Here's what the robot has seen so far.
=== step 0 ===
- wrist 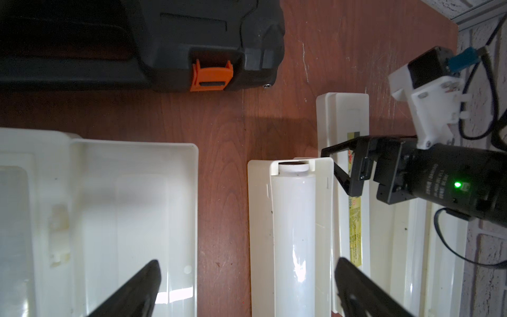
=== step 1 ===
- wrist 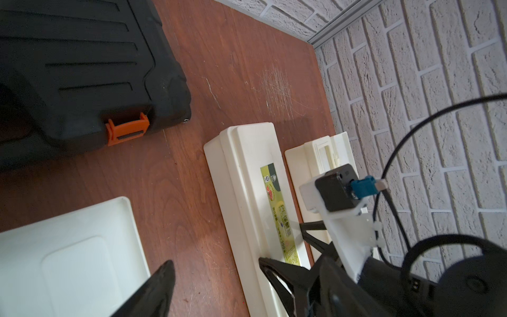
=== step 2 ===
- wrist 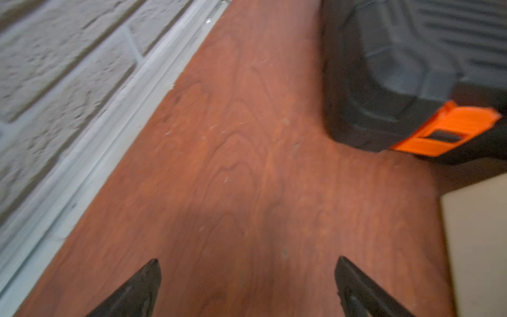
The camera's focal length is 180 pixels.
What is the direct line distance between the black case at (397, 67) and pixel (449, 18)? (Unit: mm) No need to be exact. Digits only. 75
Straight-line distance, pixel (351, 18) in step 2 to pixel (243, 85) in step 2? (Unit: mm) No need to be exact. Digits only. 115
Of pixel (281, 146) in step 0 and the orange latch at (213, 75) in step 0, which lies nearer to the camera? orange latch at (213, 75) in step 0
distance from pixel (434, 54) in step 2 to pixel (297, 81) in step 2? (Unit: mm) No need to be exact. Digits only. 119
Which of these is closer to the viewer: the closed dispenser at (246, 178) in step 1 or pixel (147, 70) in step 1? pixel (147, 70) in step 1
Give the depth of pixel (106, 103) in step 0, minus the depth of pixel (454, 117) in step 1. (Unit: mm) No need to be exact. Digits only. -289
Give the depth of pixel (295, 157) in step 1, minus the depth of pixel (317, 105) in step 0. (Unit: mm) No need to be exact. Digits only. 117
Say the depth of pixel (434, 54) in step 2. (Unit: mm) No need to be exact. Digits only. 113
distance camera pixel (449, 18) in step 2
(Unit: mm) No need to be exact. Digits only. 132
